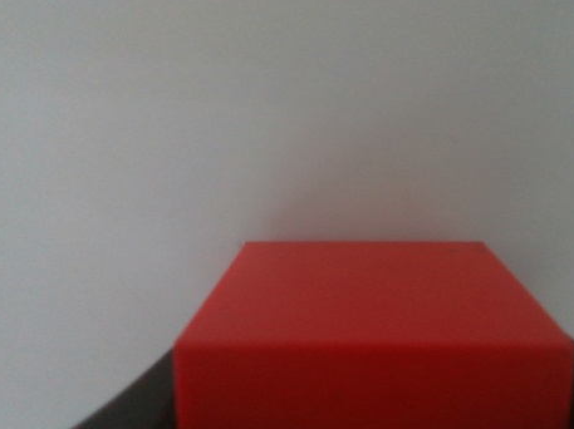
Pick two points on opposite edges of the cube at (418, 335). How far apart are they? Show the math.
Real size ≈ 5.7 cm
Edge pixels: (181, 335), (567, 335)
Size in the image = 567 - 181 = 386 px
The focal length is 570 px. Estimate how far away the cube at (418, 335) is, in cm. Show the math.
Distance = focal length × real size / size in the image = 570 × 5.7 / 386 = 8.4 cm
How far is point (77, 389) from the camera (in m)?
0.14
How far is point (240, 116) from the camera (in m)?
0.14
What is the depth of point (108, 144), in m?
0.14
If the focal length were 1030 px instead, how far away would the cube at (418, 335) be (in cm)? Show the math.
Distance = focal length × real size / size in the image = 1030 × 5.7 / 386 = 15.2 cm
